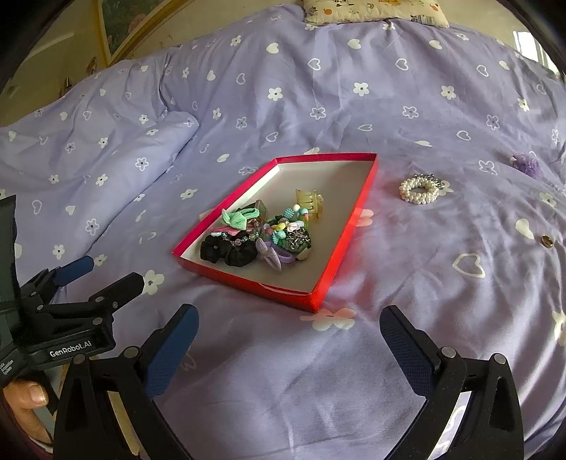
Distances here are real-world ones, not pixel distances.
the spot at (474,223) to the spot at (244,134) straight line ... 593 mm.
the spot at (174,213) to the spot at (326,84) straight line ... 486 mm.
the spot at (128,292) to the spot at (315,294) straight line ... 143 mm.
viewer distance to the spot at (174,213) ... 395 mm.
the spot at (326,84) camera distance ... 452 mm.
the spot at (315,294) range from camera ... 161 mm.
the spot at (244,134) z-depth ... 570 mm.
